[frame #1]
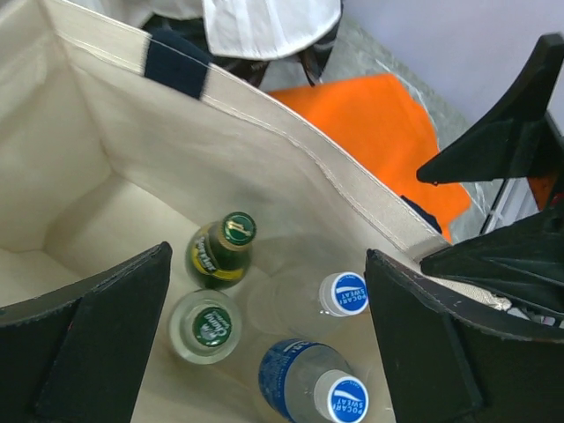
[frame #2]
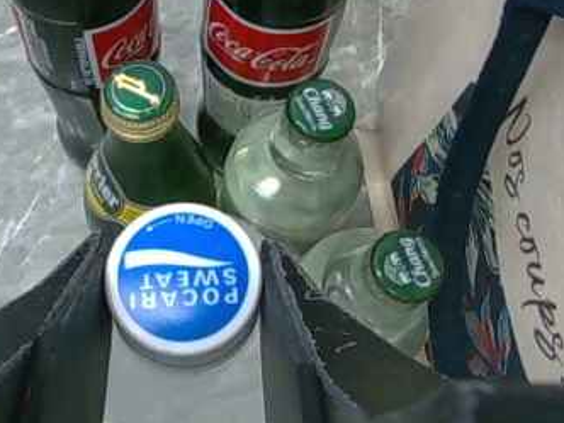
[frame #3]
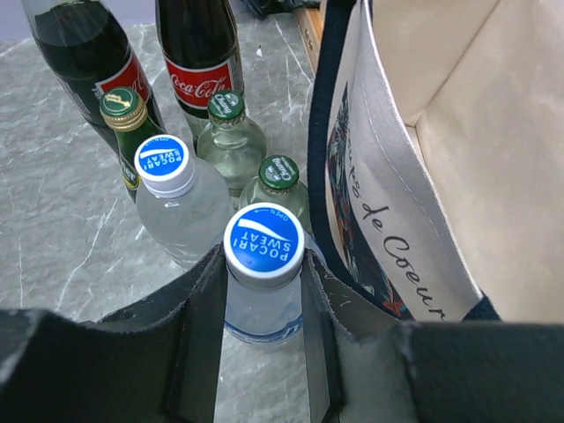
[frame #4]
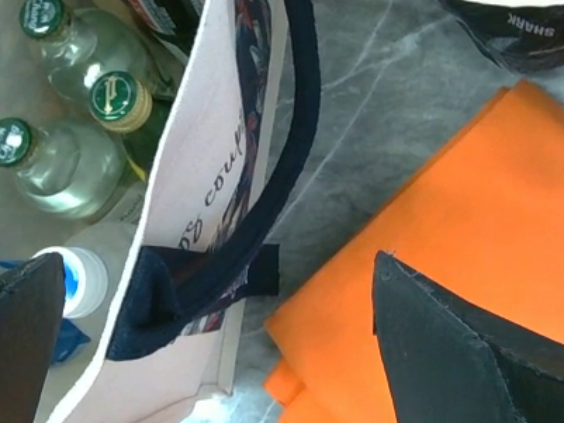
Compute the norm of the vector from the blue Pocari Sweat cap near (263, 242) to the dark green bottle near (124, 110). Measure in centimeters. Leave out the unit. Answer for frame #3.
15.8
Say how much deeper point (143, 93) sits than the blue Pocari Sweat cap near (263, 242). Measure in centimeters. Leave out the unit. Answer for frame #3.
16.8
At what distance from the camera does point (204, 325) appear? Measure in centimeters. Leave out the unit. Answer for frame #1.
24.1
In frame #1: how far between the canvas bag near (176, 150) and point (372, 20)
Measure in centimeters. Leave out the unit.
50.6
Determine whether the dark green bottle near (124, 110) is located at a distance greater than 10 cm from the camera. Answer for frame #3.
Yes.
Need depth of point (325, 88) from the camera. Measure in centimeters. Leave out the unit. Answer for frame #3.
23.4
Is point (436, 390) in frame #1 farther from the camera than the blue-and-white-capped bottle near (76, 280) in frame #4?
No.
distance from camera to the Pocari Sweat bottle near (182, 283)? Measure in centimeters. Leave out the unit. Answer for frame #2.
12.3
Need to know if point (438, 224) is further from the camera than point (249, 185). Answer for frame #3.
No.
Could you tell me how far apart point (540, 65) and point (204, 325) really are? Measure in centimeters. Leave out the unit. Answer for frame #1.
27.0
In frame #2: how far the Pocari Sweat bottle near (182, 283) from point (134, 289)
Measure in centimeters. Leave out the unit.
0.9
